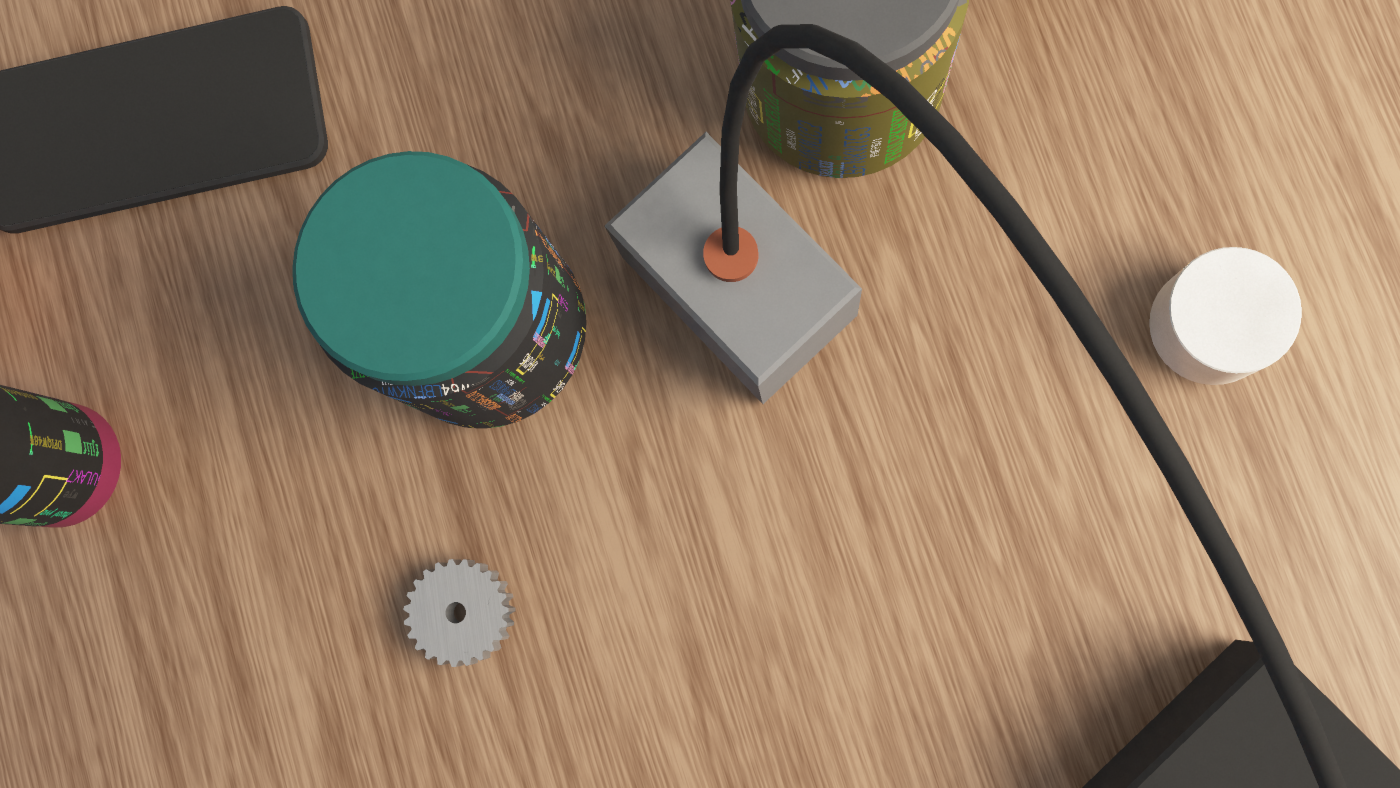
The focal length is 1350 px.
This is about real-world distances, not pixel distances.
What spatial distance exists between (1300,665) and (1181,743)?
80mm

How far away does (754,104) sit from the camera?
0.525m

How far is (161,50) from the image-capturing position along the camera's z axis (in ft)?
1.914

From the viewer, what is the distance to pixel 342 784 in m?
0.541

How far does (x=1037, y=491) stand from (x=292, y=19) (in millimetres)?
372

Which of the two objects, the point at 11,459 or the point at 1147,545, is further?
the point at 1147,545

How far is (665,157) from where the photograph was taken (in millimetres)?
567

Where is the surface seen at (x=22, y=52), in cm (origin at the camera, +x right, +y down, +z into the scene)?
(-30.1, -15.2, 59.8)

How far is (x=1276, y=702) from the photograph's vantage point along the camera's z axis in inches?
18.54

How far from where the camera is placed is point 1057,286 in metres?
0.293

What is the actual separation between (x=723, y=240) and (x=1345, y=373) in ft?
0.834

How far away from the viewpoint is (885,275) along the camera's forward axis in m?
0.552

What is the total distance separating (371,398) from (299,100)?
0.434 ft

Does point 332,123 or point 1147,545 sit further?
point 332,123

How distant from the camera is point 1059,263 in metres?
0.294

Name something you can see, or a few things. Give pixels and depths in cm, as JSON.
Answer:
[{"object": "jar", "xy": [438, 290], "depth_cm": 44.6}]

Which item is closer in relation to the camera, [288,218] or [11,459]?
[11,459]

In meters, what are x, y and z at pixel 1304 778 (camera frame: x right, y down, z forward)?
(0.209, 0.133, 0.467)
